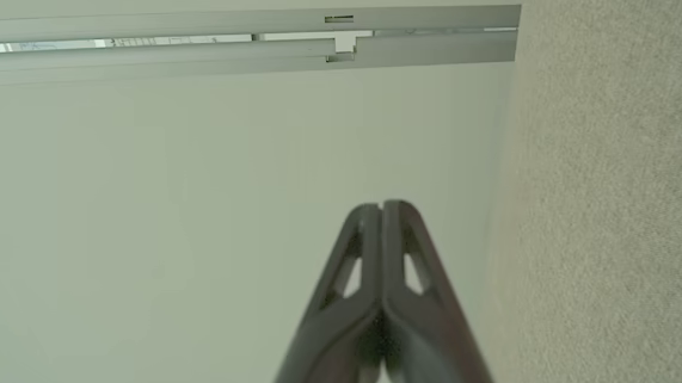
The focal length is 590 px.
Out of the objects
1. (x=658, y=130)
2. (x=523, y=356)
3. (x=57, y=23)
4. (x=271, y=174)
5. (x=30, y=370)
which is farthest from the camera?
(x=30, y=370)

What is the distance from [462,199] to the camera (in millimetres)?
852

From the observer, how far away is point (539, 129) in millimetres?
345

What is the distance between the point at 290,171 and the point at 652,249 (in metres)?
0.620

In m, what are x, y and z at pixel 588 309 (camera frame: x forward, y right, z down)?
(0.281, 0.119, 0.057)

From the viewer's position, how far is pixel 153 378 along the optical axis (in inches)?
40.92

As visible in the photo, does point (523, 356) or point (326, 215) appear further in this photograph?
point (326, 215)

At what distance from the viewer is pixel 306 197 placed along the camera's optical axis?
83.6cm

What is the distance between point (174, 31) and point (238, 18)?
3.03 inches

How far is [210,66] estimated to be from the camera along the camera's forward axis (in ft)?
2.351

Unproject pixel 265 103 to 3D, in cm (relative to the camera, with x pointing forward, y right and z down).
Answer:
(75.1, -9.4, -11.2)

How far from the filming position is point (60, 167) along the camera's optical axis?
0.793 metres

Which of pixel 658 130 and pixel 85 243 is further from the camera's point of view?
pixel 85 243

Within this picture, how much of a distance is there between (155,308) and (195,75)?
16.02 inches

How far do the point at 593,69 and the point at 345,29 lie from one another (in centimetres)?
47.2

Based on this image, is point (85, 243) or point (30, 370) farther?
point (30, 370)

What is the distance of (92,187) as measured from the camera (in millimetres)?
812

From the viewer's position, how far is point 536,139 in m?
0.350

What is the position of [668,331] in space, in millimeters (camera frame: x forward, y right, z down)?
(215, 122, 52)

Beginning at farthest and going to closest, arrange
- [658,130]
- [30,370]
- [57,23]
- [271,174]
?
[30,370] > [271,174] > [57,23] > [658,130]

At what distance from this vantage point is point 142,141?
776 millimetres

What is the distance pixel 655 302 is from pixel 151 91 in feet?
2.124

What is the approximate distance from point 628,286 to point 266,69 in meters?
0.558
